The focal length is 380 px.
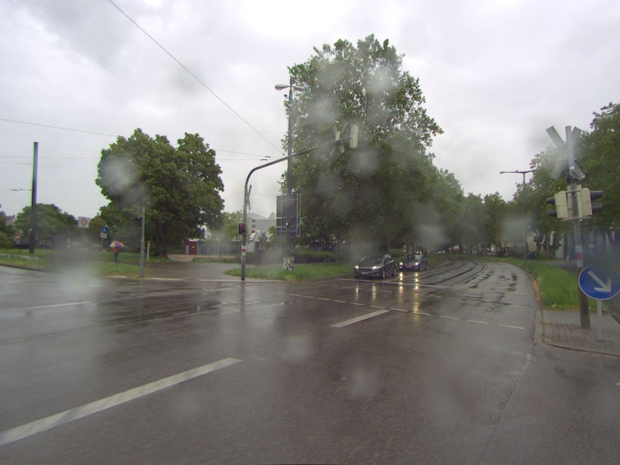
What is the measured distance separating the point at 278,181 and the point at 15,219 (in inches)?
2203

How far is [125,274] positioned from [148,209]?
1689 centimetres

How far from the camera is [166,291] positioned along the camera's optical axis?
42.1 feet

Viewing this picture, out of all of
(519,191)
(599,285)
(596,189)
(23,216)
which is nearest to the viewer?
(599,285)

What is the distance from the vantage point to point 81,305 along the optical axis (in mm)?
23505

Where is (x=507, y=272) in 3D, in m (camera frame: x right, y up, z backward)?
(3.76, -0.74, -7.30)

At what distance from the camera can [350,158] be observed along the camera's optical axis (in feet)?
87.2

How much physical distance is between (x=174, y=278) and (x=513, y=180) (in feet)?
193

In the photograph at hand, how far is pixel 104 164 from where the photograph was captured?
118ft

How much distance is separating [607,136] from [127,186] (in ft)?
138

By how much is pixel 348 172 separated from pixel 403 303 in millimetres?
17113

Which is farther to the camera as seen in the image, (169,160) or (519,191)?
(519,191)

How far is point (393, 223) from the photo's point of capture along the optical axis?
1893 inches

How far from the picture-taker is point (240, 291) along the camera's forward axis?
18.8 metres

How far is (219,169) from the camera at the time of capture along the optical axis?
136 ft

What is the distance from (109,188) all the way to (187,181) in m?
8.13

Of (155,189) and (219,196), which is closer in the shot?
(155,189)

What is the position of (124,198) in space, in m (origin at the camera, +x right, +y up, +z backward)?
(-18.70, 3.26, -38.29)

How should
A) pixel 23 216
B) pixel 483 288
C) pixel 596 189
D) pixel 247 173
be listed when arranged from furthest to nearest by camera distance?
1. pixel 23 216
2. pixel 596 189
3. pixel 247 173
4. pixel 483 288

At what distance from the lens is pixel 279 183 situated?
113 ft

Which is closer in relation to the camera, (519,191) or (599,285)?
(599,285)

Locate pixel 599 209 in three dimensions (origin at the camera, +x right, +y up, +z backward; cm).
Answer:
(3147, 236, -4182)

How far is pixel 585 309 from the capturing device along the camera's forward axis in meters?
10.4
